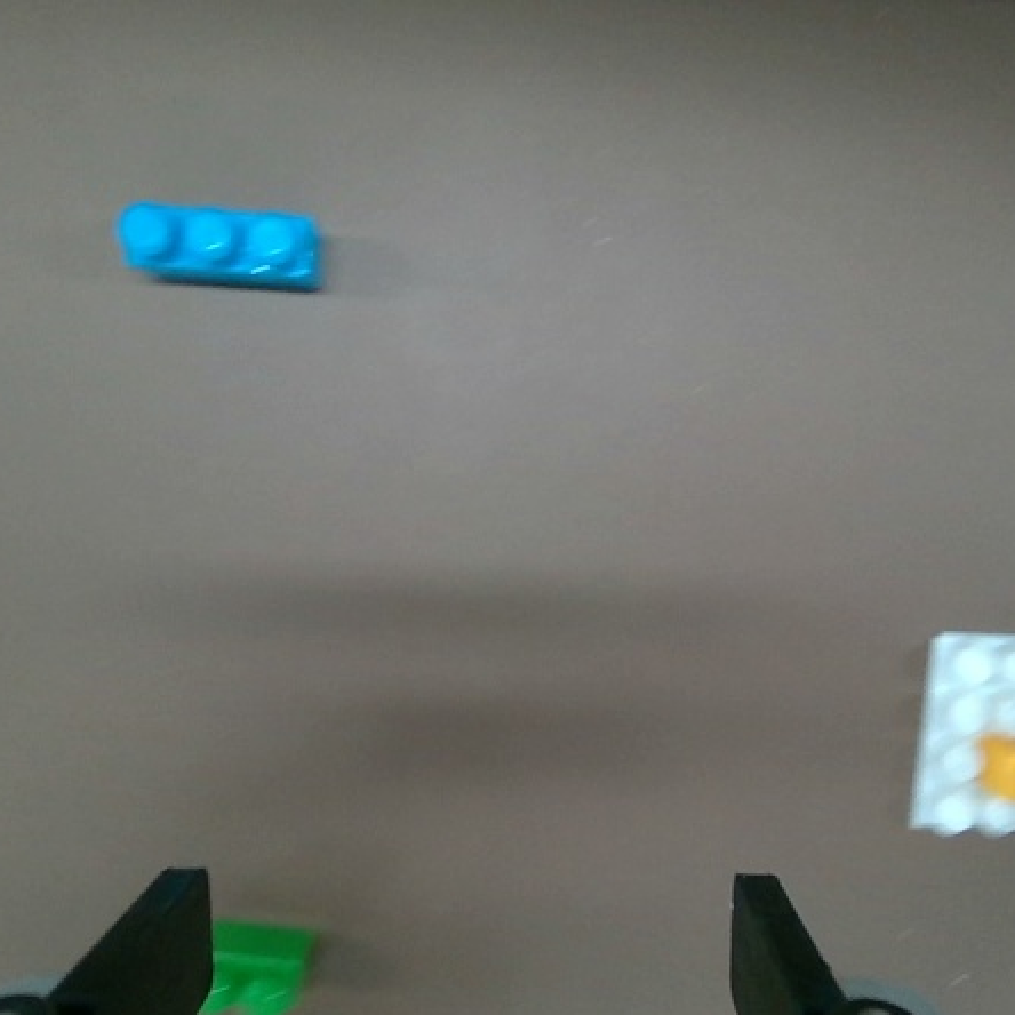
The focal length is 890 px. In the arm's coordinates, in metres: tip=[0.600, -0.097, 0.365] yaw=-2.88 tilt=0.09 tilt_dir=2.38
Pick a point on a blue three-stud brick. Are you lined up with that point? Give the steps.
Blue three-stud brick: at (266, 250)
Where the gripper would land: (484, 561)
Gap right in the image: about -0.109 m
Gap up in the image: about 0.173 m
Image right, in the arm's axes = (cos(yaw), sin(yaw)) = (cos(-2.88), sin(-2.88)) = (-0.966, -0.259)
Image up, in the arm's axes = (-sin(yaw), cos(yaw)) = (0.259, -0.966)
Move = gap right * image right + gap up * image up = -0.109 * (-0.966, -0.259) + 0.173 * (0.259, -0.966) = (0.150, -0.139) m
Target = tip + move = (0.600, -0.097) + (0.150, -0.139) = (0.750, -0.236) m
Distance to move = sqrt(0.150^2 + (-0.139)^2) = 0.205 m
Lined up (within 0.02 m)? 0.205 >= 0.02, so no
